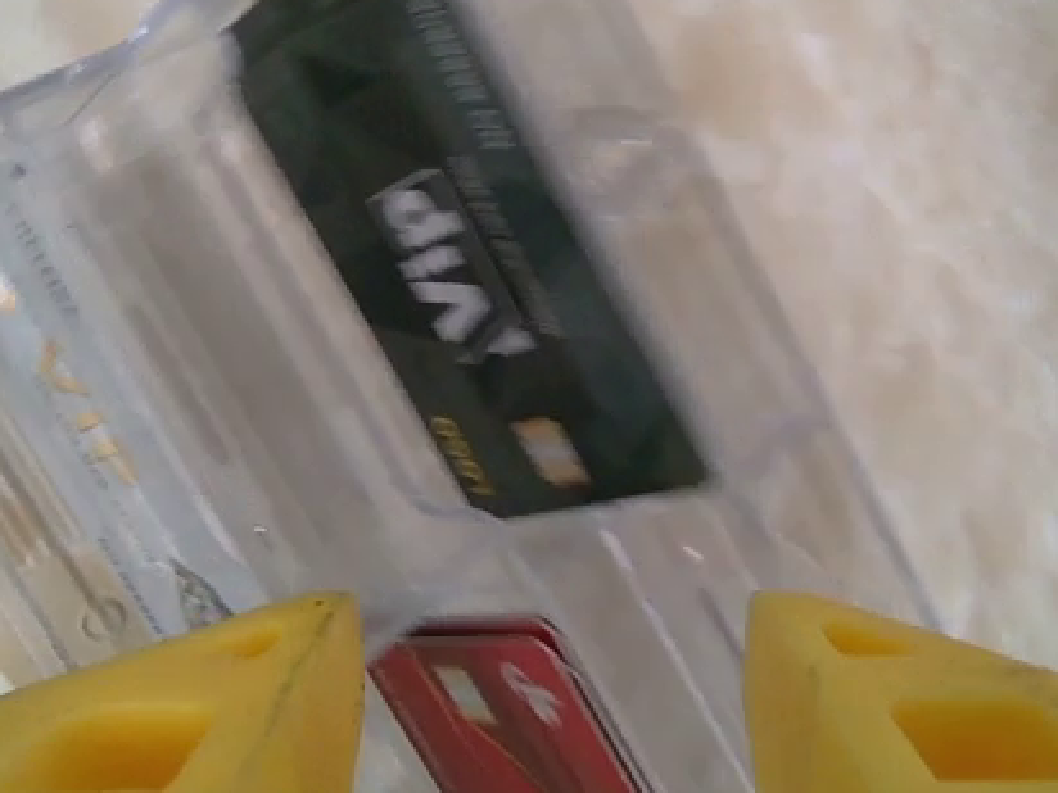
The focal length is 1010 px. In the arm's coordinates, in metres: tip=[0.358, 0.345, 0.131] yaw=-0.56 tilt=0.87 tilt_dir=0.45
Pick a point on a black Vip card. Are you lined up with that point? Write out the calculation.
Black Vip card: pixel (386, 121)
Where the gripper would land if it went straight down: (208, 581)
Error right in the image: about 0.001 m
Error up in the image: about 0.067 m
Image right, in the arm's axes = (cos(yaw), sin(yaw)) = (cos(-0.56), sin(-0.56)) = (0.847, -0.531)
Image up, in the arm's axes = (-sin(yaw), cos(yaw)) = (0.531, 0.847)
Move = error right * image right + error up * image up = 0.001 * (0.847, -0.531) + 0.067 * (0.531, 0.847) = (0.036, 0.056) m
Target = tip + move = (0.358, 0.345) + (0.036, 0.056) = (0.394, 0.401) m
Length of the move = sqrt(0.036^2 + 0.056^2) = 0.067 m
Lined up (within 0.02 m)? 0.067 >= 0.02, so no
